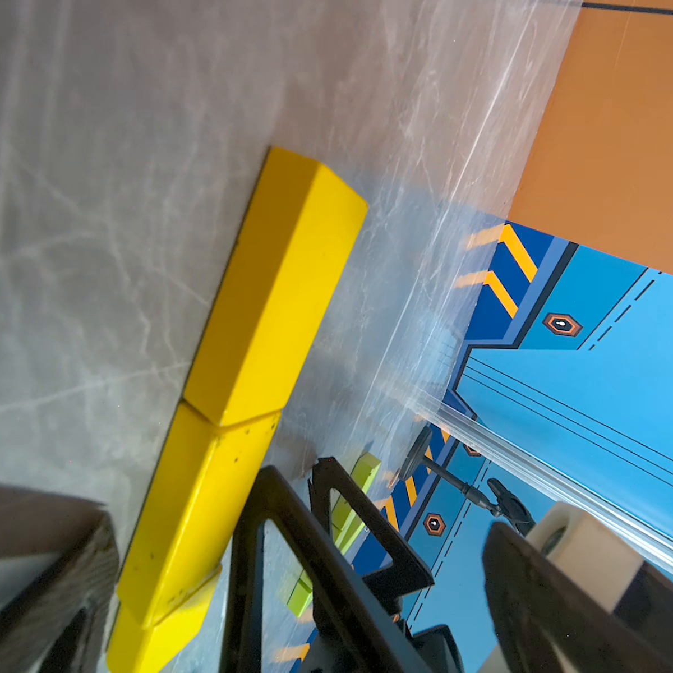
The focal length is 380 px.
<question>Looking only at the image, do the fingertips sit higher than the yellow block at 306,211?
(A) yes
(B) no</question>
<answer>(B) no</answer>
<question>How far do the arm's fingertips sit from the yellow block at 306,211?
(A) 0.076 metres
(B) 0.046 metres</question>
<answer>(A) 0.076 metres</answer>
